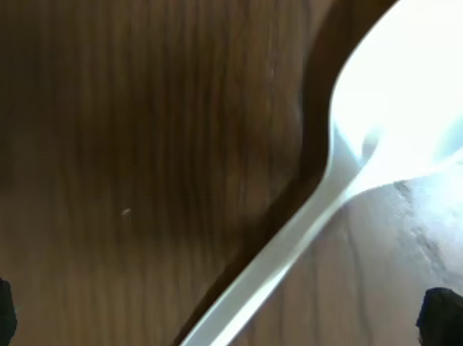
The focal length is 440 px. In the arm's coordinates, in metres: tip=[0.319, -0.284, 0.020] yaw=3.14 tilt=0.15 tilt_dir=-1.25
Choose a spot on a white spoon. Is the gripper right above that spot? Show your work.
White spoon: pixel (452, 59)
Where the gripper would land: (218, 248)
Gap right in the picture ≈ 0.054 m
Gap up in the picture ≈ 0.054 m
Picture right, in the arm's axes = (cos(yaw), sin(yaw)) = (cos(3.14), sin(3.14)) = (-1.000, 0.002)
Picture up, in the arm's axes = (-sin(yaw), cos(yaw)) = (-0.002, -1.000)
Move = gap right × picture right + gap up × picture up = 0.054 × (-1.000, 0.002) + 0.054 × (-0.002, -1.000) = (-0.054, -0.054) m
Goal = tip + move = (0.319, -0.284) + (-0.054, -0.054) = (0.265, -0.338) m
Length of the move = √((-0.054)² + (-0.054)²) = 0.076 m
Lined up (within 0.02 m)? 0.076 ≥ 0.02, so no
